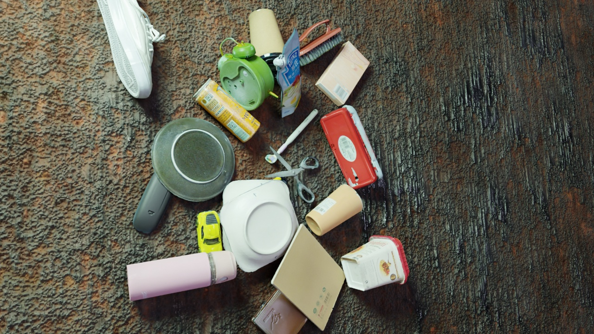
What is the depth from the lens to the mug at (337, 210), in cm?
99.7
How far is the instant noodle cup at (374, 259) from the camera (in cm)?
100.9
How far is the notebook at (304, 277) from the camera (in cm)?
93.9
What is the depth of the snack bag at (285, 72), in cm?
92.6
